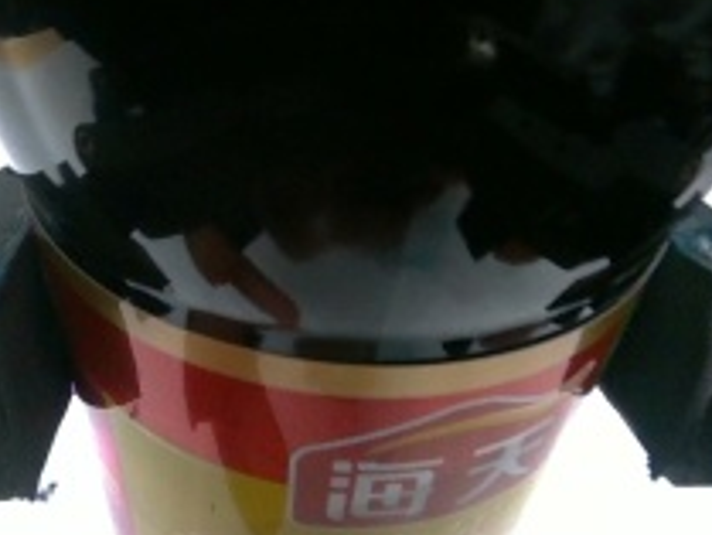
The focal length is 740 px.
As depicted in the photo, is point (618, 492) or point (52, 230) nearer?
point (52, 230)

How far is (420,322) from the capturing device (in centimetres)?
6.5

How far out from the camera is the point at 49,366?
0.287 feet

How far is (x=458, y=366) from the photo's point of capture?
2.71 inches

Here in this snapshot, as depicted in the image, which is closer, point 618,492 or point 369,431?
point 369,431

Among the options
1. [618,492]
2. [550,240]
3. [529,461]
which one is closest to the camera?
[550,240]

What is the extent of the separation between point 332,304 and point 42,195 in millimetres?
29

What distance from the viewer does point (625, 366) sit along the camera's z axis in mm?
100

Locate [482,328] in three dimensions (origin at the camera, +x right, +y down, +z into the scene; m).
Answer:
(0.011, 0.005, 0.067)

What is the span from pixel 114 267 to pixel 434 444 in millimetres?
36

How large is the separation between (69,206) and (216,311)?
0.053 feet

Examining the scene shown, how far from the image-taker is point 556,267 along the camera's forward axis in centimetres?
6.5

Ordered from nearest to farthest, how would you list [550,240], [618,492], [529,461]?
1. [550,240]
2. [529,461]
3. [618,492]

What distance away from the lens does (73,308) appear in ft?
0.251

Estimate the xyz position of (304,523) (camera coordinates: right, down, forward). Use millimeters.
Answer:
(-6, 28, 81)

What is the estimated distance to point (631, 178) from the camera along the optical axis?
0.060m

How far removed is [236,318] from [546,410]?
0.036m

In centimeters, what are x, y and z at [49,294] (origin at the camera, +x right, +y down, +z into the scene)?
(-3.7, 0.3, 8.5)

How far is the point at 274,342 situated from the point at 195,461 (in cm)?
2.2

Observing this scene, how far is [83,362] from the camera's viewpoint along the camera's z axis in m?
0.083

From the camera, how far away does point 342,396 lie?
0.069 meters

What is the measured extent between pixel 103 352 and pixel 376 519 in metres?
0.034
